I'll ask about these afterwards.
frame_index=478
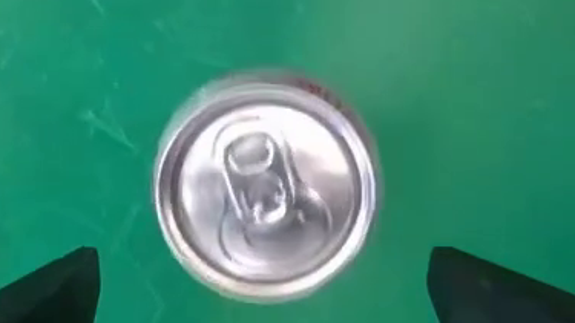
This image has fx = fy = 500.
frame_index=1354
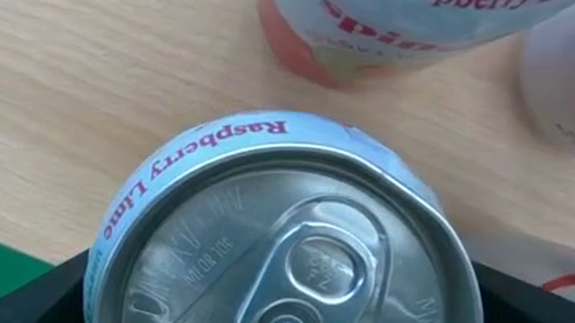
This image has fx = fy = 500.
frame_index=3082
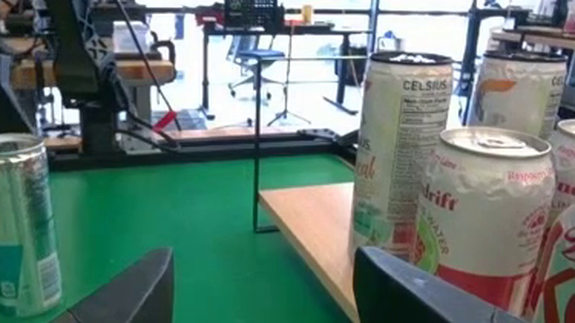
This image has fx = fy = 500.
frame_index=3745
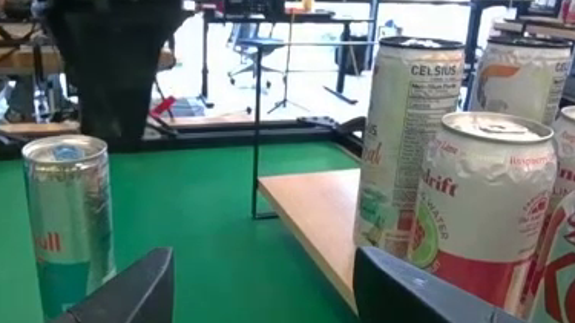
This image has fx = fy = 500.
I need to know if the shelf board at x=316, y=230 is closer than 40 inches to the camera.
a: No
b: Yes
b
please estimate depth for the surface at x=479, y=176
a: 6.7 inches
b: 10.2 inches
b
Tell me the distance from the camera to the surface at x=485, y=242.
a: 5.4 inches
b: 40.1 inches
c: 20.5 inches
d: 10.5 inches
d
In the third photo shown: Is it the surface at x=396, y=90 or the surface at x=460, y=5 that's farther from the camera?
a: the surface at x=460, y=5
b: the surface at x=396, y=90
a
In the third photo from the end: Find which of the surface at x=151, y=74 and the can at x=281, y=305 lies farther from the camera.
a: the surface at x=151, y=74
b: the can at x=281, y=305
a
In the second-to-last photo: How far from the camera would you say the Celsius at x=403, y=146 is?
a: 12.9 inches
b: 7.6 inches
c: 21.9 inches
a
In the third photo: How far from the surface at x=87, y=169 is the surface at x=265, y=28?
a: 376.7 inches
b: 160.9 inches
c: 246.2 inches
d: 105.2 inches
d
